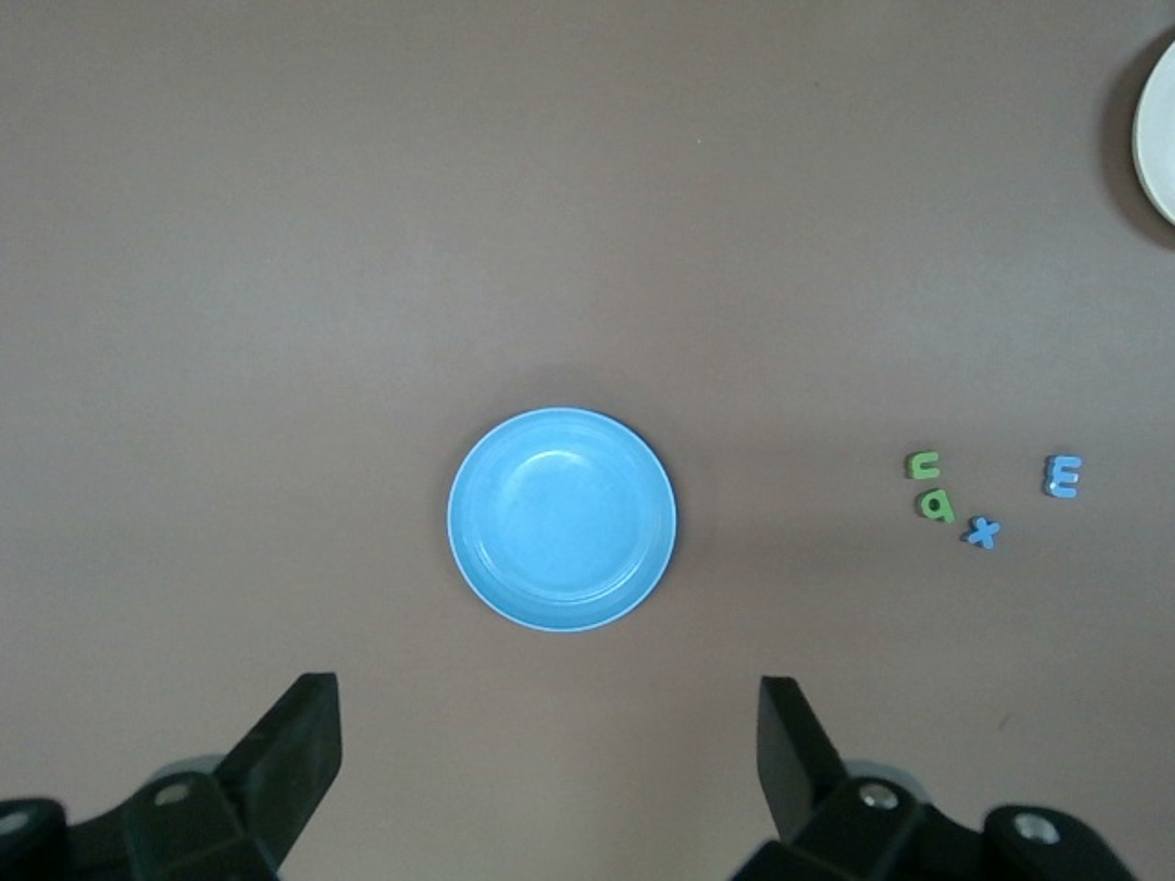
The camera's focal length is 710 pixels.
left or right: which way must the small green lower-case letter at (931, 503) shift to be centred horizontally in the frame? Format: JSON

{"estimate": "left"}

Is the 18 inches finger gap too small to fit the blue plate at (560, 503)? Format: JSON

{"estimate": false}

Does the small green lower-case letter appear to the left or to the right of the blue plate at (560, 503) in the frame? Format: JSON

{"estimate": "right"}

